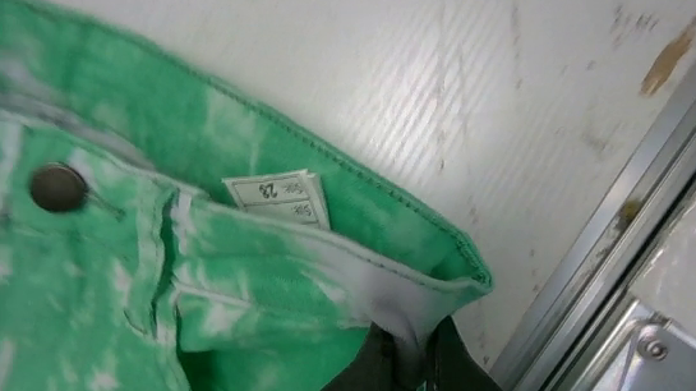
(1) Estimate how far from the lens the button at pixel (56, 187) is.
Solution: Approx. 19.3 centimeters.
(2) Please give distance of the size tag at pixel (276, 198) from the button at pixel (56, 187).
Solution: Approx. 8.6 centimeters.
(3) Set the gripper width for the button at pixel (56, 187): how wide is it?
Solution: Approx. 2.3 centimeters.
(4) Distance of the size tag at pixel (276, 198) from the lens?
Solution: Approx. 19.4 centimeters.
